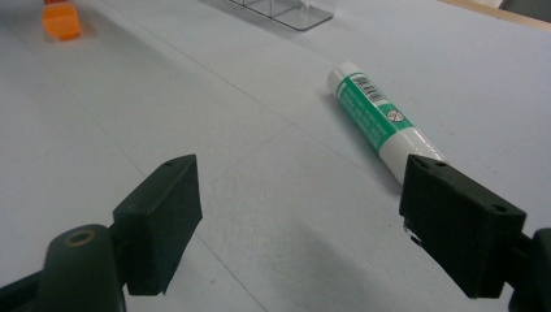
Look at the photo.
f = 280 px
Q1. distance camera the spot at (397, 129)
(Unit: inches) No need to be exact. Digits only.
A1. 6

Q2. I'm trying to tell which is farther from the camera, the green-and-white glue stick at pixel (378, 116) or the spot at (168, 293).
A2. green-and-white glue stick at pixel (378, 116)

Q3. Depth estimate for the spot at (204, 121), please. (Unit: inches) No need to be exact. Digits only.
A3. 7

Q4. Which is closer to where the photo was taken from, the spot at (37, 48) or the spot at (381, 232)?
A4. spot at (381, 232)

Q5. depth from camera for the spot at (153, 138)
(Unit: inches) No need to be exact. Digits only.
A5. 7

Q6. depth from camera for the spot at (461, 109)
(Unit: inches) No need to be exact. Digits only.
A6. 8

